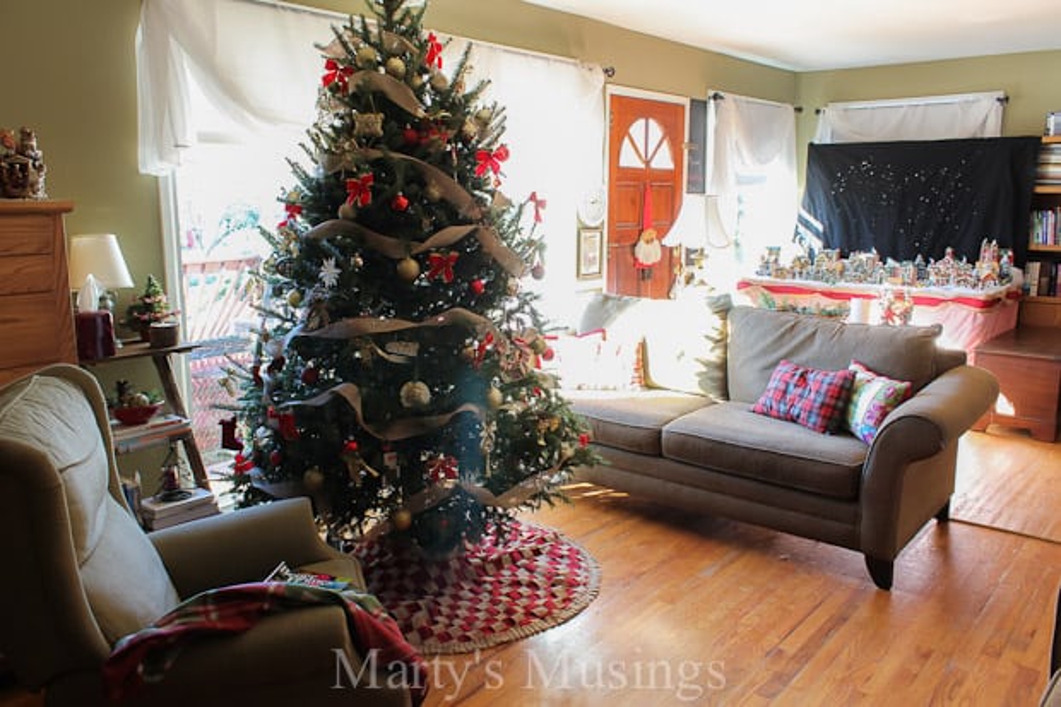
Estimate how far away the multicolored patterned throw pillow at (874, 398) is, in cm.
315.8
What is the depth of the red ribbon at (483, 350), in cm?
267.4
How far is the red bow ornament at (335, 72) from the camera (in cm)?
258.0
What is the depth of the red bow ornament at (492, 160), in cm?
272.7
